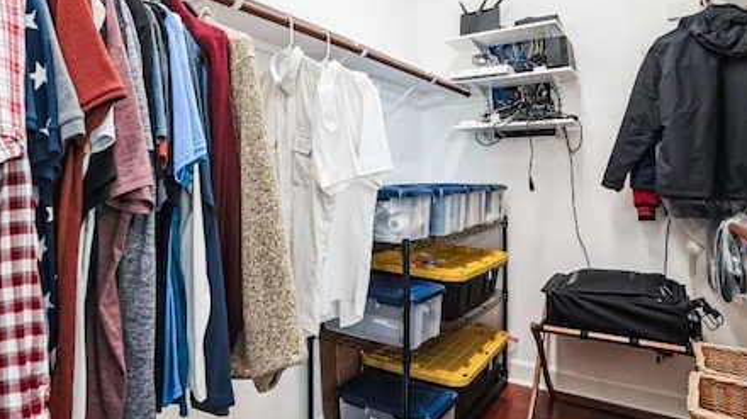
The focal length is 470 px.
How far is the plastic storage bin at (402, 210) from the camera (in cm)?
170.4
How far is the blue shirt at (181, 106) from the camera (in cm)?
84.7
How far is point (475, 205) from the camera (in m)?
2.17
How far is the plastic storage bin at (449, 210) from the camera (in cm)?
188.9
